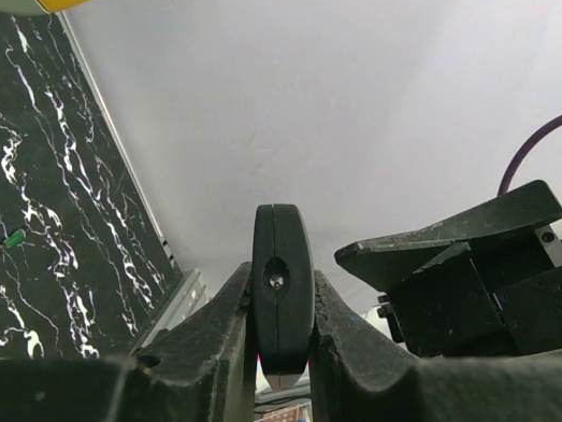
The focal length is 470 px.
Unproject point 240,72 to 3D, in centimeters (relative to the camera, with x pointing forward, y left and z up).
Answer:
(74.6, 6.5, 22.0)

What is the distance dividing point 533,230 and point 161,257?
2.079 feet

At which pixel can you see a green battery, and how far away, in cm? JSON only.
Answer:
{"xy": [10, 241], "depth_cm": 46.8}

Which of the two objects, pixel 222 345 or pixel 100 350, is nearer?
pixel 222 345

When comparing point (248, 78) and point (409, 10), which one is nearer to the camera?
point (409, 10)

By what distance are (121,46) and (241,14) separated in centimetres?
20.4

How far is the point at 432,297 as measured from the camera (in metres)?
0.247

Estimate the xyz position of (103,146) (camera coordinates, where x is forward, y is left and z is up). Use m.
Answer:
(0.702, 0.266, 0.096)

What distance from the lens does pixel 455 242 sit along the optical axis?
0.715ft

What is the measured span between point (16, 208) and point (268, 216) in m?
0.483

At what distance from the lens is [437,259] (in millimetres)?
232

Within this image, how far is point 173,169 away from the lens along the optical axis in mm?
819

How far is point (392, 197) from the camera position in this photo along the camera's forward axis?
78.7 cm

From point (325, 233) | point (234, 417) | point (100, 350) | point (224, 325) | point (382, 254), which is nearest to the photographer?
point (234, 417)

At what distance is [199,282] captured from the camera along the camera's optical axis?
88.2cm

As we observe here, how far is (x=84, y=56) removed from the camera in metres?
0.740

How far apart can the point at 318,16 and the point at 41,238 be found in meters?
0.492

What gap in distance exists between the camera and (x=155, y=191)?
838 millimetres
